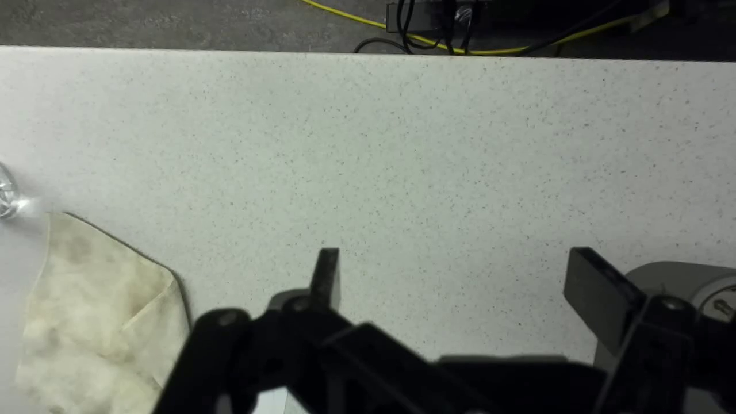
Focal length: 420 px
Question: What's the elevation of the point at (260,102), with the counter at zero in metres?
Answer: Its height is 0.000 m.

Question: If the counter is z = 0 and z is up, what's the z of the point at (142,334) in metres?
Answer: It's 0.016 m up.

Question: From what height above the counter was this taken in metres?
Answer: It's 0.378 m up.

